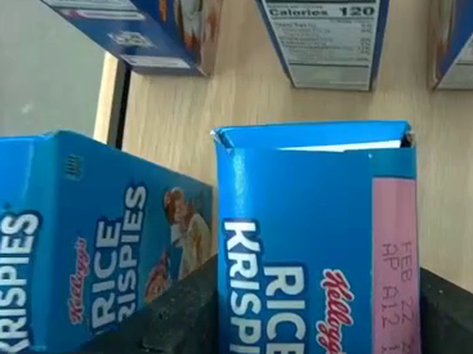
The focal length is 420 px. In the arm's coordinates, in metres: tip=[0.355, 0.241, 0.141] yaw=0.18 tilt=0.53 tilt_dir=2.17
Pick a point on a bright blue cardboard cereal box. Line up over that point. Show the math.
Bright blue cardboard cereal box: at (318, 267)
Spot straight below the gripper: (307, 268)
Gap right in the picture ≈ 0.007 m
Gap up in the picture ≈ 0.002 m
Picture right, in the arm's axes = (cos(yaw), sin(yaw)) = (cos(0.18), sin(0.18)) = (0.984, 0.179)
Picture up, in the arm's axes = (-sin(yaw), cos(yaw)) = (-0.179, 0.984)
Move = gap right × picture right + gap up × picture up = 0.007 × (0.984, 0.179) + 0.002 × (-0.179, 0.984) = (0.007, 0.003) m
Goal = tip + move = (0.355, 0.241) + (0.007, 0.003) = (0.362, 0.244) m
Distance to move = √(0.007² + 0.003²) = 0.008 m
Lined up already (within 0.02 m)? 0.008 < 0.02, so yes
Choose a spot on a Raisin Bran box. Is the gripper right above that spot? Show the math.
Raisin Bran box: at (143, 4)
Spot straight below the gripper: (307, 268)
Gap right in the picture ≈ -0.060 m
Gap up in the picture ≈ 0.091 m
Picture right, in the arm's axes = (cos(yaw), sin(yaw)) = (cos(0.18), sin(0.18)) = (0.984, 0.179)
Picture up, in the arm's axes = (-sin(yaw), cos(yaw)) = (-0.179, 0.984)
Move = gap right × picture right + gap up × picture up = -0.060 × (0.984, 0.179) + 0.091 × (-0.179, 0.984) = (-0.075, 0.079) m
Goal = tip + move = (0.355, 0.241) + (-0.075, 0.079) = (0.280, 0.320) m
Distance to move = √((-0.075)² + 0.079²) = 0.109 m
Lined up (within 0.02 m)? 0.109 ≥ 0.02, so no
